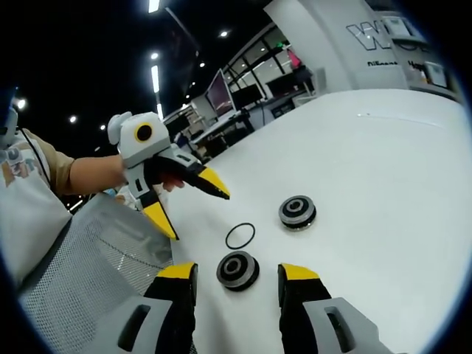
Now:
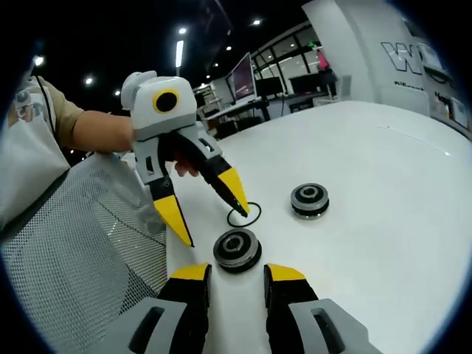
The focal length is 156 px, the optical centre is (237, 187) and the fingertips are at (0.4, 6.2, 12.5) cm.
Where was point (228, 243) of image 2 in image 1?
[228, 266]
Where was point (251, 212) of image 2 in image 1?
[246, 233]
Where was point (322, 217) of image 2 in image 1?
[312, 225]
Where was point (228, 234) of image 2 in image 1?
[227, 257]
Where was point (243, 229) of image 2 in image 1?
[240, 251]
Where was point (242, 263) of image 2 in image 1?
[243, 282]
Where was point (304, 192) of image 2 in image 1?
[291, 206]
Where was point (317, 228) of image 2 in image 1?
[309, 237]
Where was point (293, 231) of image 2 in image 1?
[286, 244]
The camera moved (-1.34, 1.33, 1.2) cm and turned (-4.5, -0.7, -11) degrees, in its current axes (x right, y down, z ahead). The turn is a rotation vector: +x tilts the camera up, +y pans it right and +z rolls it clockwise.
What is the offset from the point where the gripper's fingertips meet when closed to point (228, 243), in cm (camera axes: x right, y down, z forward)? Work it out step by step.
In image 1: (228, 266)
Lens distortion: too large to triangulate
Estimated depth ≈ 13.5 cm
Right of the camera ≈ -0.9 cm
Down from the camera ≈ 5.0 cm
From the fingertips = (right, down, depth) - fingertips = (-0.9, 5.0, 13.5) - (0.4, 6.2, 12.5) = (-1.3, -1.2, 1.0) cm
Between the fingers? maybe
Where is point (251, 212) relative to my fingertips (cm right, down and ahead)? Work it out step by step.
In image 1: (246, 233)
Lens distortion: small
With the camera's turn undone = (246, 233) rotated by (4.5, 0.7, 11) degrees = (240, 221)
Disparity in x = 240 - 251 = -11 px
Pixels from centre = 240 - 237 = 3 px
Depth = (focal length * move right - pixels from centre * move ahead) / disparity = (156 * (-1.34) - 3 * 1.2) / (-11) = (-209.04 - 3.6) / (-11) = -212.64 / (-11) = 19.3 cm
Right of the camera = (x - centre x) * depth / focal length = (251 - 237) * 19.3 / 156 = 1.7 cm
Down from the camera = (y - centre y) * depth / focal length = (212 - 187) * 19.3 / 156 = 3.1 cm
From the fingertips = (right, down, depth) - fingertips = (1.7, 3.1, 19.3) - (0.4, 6.2, 12.5) = (1.3, -3.1, 6.8) cm
Between the fingers? no
